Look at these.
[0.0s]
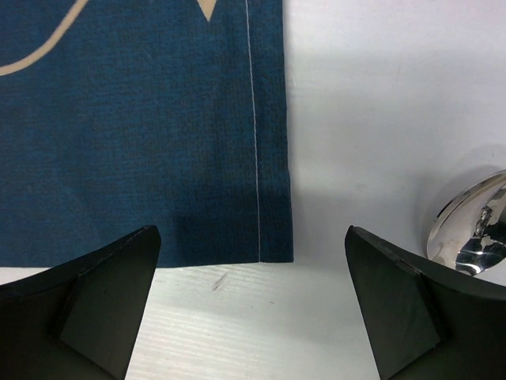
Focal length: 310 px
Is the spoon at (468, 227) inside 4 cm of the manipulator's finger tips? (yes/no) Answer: no
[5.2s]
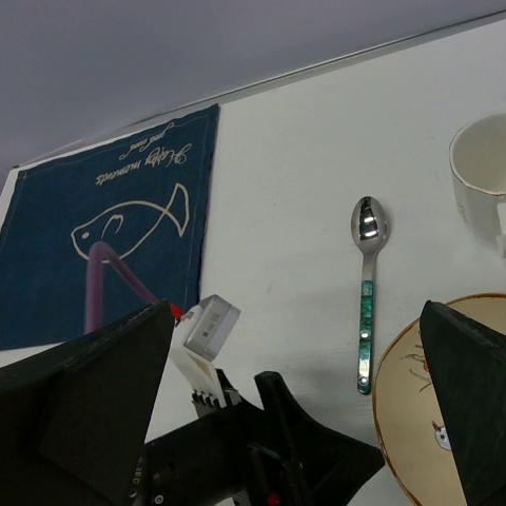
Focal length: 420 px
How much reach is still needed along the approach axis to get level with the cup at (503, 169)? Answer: 22.9 cm
